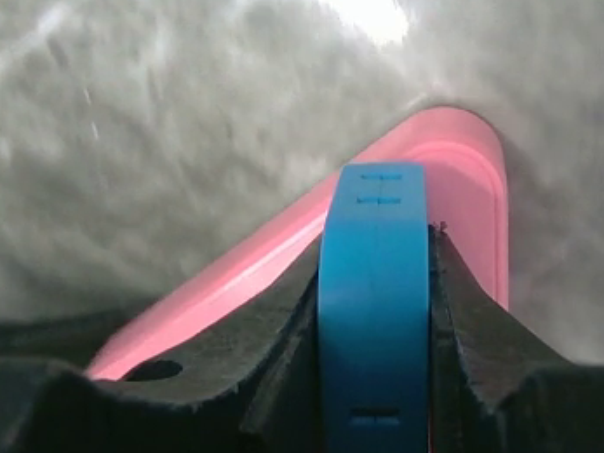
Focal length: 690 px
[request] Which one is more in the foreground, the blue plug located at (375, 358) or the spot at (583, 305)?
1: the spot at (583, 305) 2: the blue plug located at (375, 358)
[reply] 2
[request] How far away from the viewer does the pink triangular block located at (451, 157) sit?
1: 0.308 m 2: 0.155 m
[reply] 2
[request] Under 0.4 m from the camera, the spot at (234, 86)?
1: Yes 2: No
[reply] 1
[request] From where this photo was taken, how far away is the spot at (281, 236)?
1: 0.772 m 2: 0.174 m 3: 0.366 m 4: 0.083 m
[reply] 2
